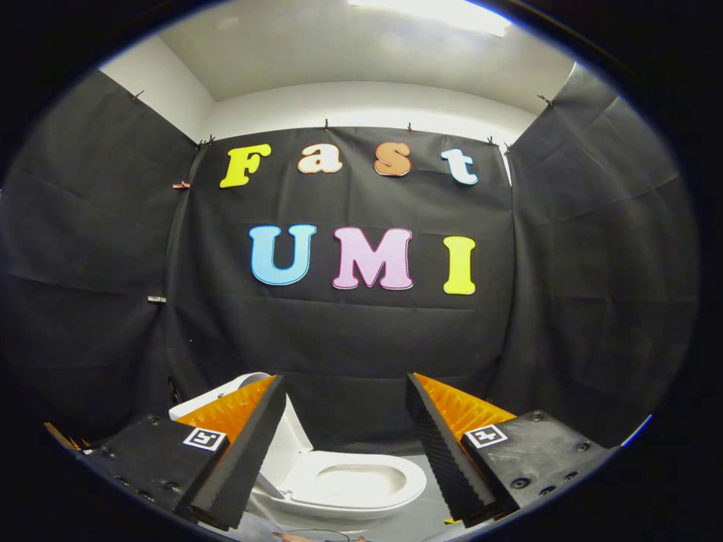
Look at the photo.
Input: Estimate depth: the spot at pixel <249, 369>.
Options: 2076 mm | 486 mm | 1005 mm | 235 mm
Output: 1005 mm
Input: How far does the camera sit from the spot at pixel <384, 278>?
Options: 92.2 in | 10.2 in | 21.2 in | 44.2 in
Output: 44.2 in
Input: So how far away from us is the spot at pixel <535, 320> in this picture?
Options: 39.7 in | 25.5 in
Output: 39.7 in
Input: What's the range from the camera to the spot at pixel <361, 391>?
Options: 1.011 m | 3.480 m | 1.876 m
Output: 1.011 m
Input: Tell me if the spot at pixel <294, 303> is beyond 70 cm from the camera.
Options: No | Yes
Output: Yes
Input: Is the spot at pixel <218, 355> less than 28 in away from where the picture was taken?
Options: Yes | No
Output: No
